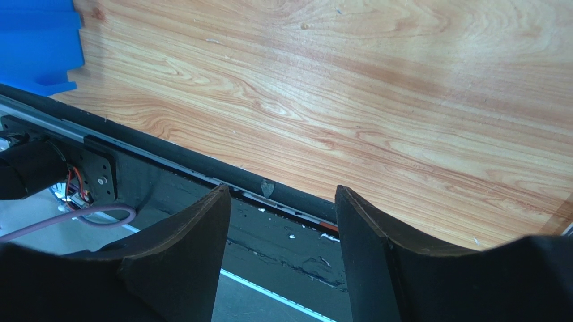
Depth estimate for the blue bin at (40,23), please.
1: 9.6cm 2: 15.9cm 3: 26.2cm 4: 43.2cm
3
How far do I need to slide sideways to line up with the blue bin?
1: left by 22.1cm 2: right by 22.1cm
1
